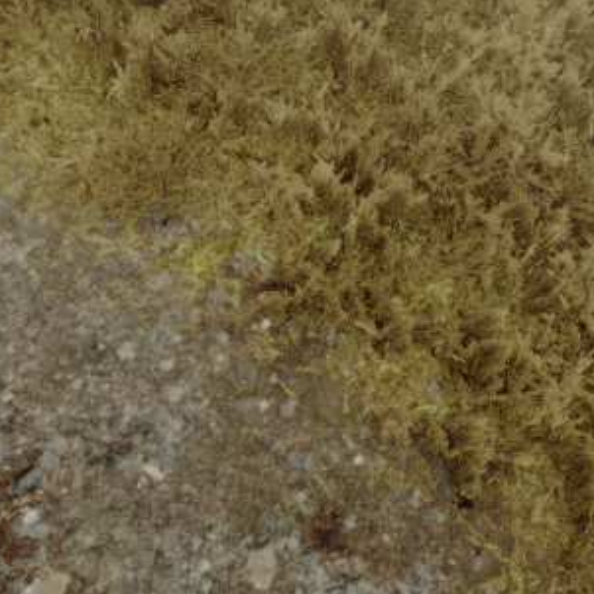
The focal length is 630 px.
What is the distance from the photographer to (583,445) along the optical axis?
2.80 metres

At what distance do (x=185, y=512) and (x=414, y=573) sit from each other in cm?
96

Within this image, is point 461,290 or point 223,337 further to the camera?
point 461,290

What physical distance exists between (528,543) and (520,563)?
0.28 feet

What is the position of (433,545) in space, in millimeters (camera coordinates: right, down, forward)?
(602, 1033, 2825)

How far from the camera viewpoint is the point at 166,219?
3.09 m

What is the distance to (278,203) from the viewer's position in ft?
10.1

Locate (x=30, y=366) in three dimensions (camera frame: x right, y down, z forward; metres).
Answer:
(-1.02, 0.24, 2.84)

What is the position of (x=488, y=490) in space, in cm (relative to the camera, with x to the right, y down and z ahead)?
(88, 86, 292)

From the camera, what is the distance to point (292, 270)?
290 centimetres

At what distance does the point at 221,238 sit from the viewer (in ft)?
10.2

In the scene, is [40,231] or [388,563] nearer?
[388,563]

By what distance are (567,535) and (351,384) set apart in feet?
3.94

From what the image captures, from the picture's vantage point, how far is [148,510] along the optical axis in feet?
9.00

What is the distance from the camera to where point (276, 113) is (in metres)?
3.15

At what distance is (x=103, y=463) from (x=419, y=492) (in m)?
1.29

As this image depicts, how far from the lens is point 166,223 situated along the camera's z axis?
308 centimetres

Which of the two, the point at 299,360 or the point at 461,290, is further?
the point at 461,290

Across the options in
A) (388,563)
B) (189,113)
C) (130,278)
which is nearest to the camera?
(388,563)

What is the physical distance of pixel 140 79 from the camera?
10.2 feet

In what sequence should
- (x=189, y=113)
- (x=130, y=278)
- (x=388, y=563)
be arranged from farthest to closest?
(x=189, y=113)
(x=130, y=278)
(x=388, y=563)

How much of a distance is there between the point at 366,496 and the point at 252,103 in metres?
1.89

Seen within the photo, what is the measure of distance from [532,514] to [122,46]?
2.91 meters
